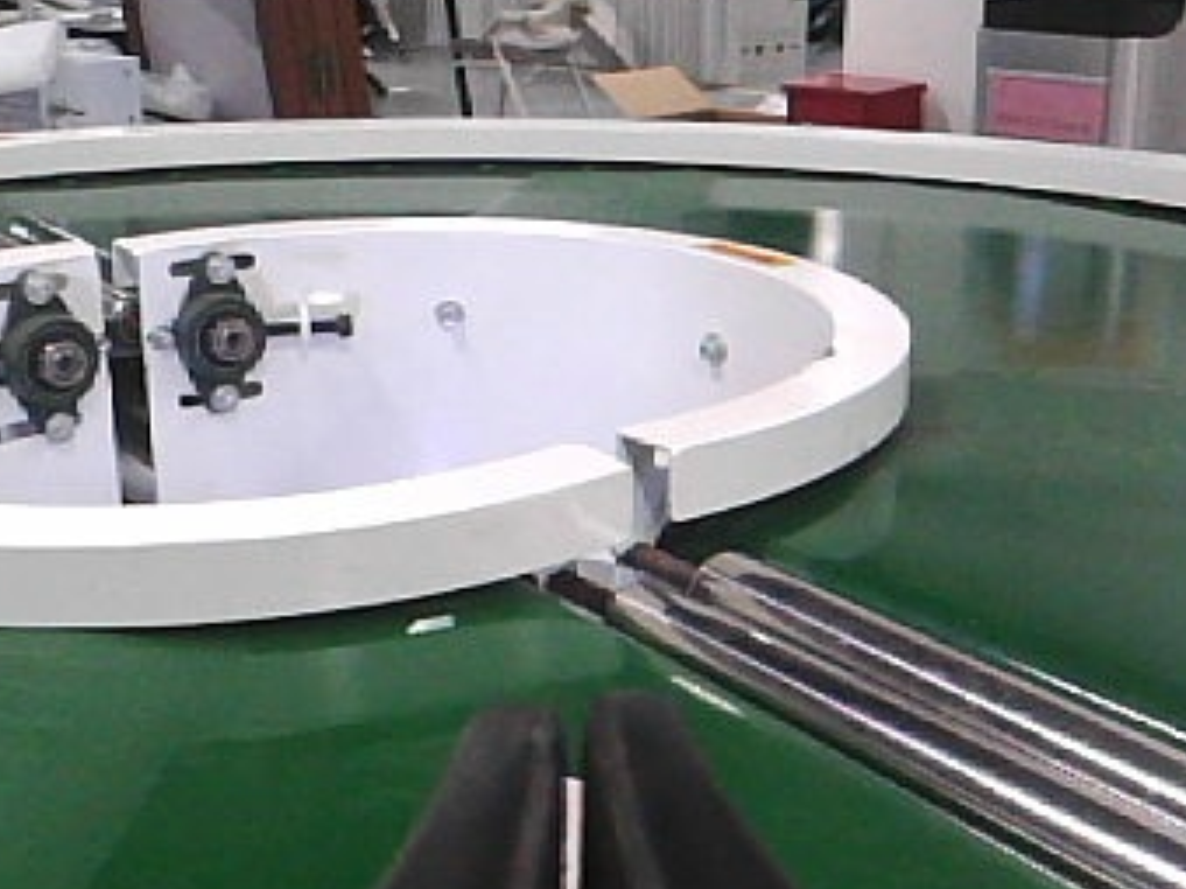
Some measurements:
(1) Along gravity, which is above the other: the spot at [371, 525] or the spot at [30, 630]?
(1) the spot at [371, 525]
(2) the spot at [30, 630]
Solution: 1
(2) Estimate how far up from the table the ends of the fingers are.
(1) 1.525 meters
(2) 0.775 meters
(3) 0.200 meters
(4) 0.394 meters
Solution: 3
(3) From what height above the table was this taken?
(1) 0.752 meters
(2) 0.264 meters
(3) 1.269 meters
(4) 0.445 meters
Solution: 2
